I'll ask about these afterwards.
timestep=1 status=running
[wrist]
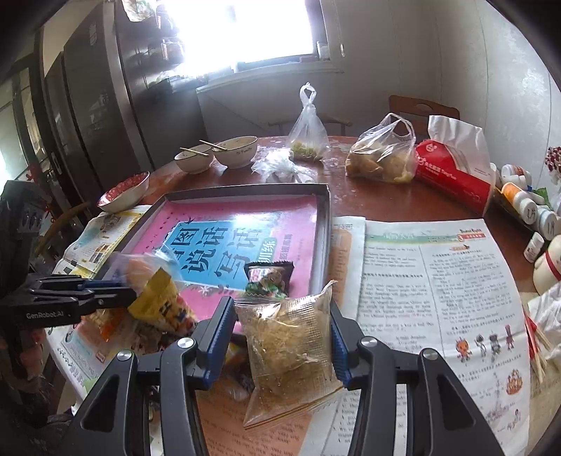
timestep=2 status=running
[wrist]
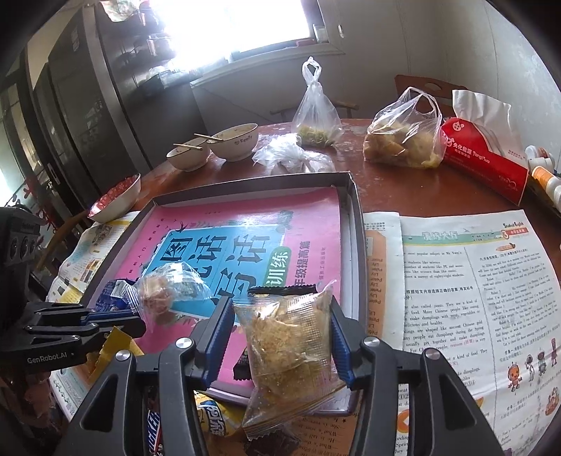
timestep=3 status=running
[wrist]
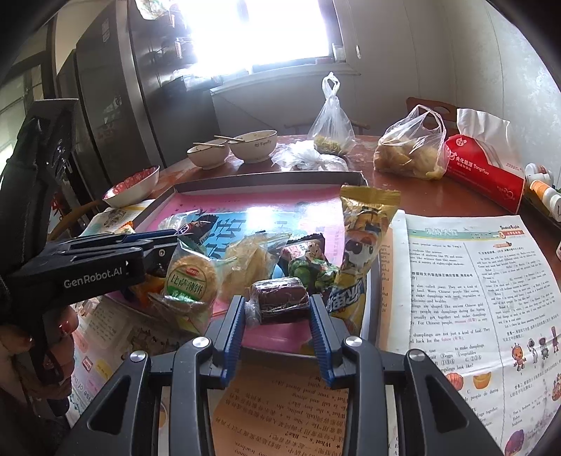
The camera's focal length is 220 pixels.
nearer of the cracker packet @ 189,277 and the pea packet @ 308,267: The cracker packet
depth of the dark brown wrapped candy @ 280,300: 10.9 cm
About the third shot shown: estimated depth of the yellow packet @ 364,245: 11.8 cm
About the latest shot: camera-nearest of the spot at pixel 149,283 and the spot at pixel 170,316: The spot at pixel 170,316
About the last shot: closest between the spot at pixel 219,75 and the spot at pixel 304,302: The spot at pixel 304,302
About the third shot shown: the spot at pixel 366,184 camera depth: 22.1 cm
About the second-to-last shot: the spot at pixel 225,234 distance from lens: 23.8 cm
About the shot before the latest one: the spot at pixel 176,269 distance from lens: 17.8 cm
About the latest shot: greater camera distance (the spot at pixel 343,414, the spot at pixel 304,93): The spot at pixel 304,93
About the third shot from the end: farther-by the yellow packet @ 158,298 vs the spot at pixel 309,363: 4.0 cm
